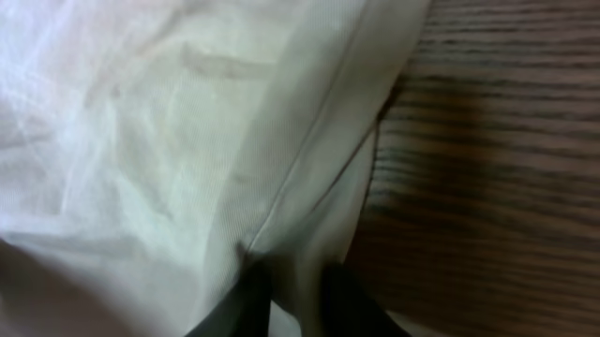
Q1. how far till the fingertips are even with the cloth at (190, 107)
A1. 28 millimetres

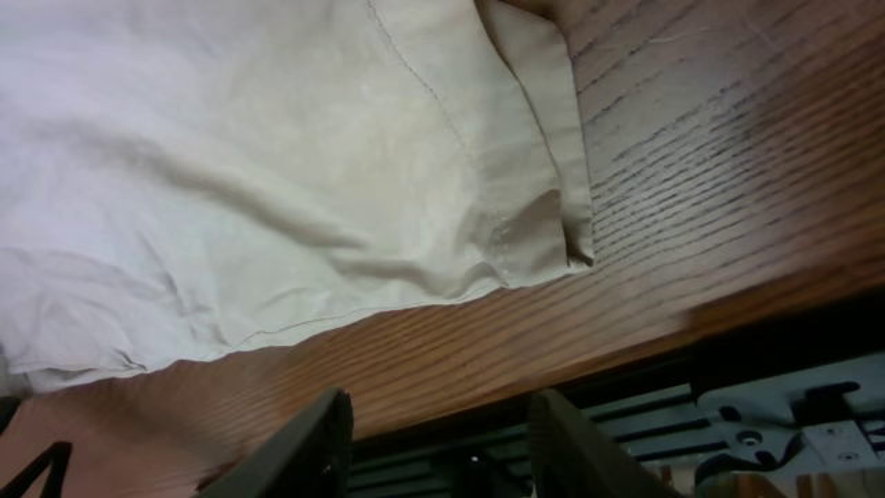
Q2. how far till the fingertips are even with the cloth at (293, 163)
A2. 119 millimetres

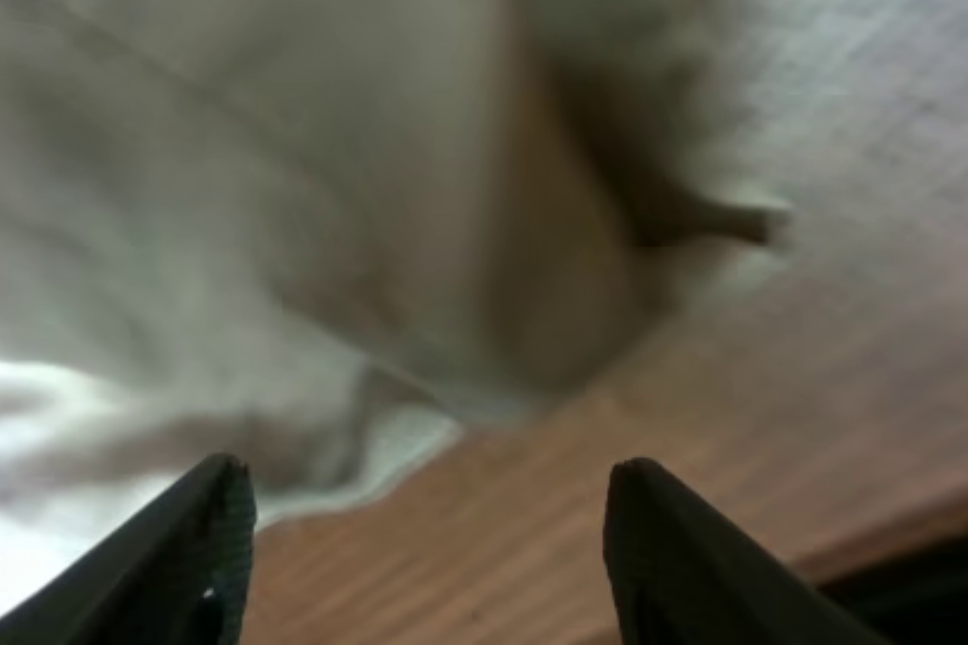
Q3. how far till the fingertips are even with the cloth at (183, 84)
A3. 9 millimetres

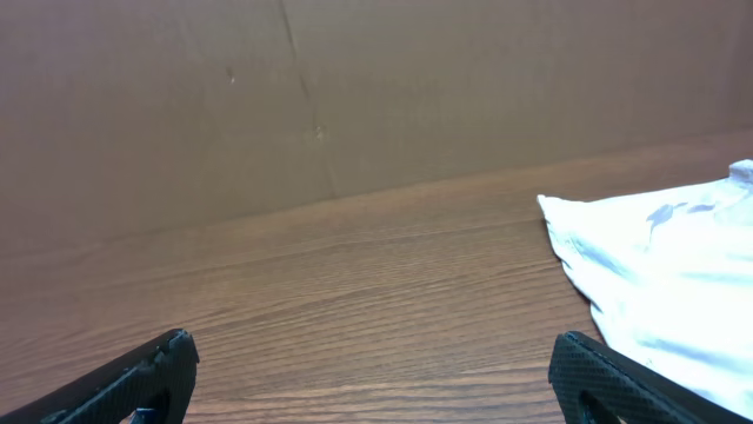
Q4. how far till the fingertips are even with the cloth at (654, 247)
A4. 241 millimetres

